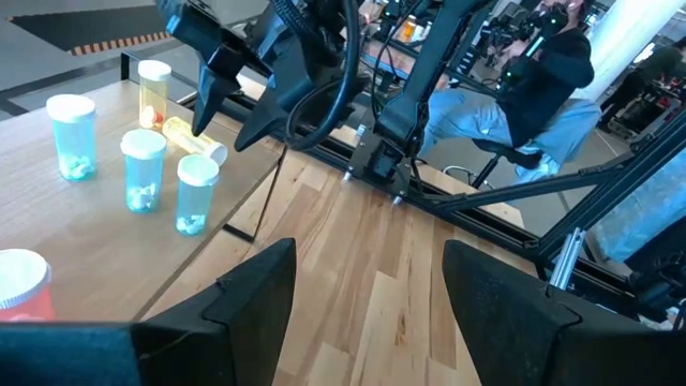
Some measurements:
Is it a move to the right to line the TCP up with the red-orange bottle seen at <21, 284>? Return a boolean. False
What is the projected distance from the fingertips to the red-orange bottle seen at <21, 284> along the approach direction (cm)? Around 2.9 centimeters.
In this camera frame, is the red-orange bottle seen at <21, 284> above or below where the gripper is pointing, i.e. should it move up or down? Down.
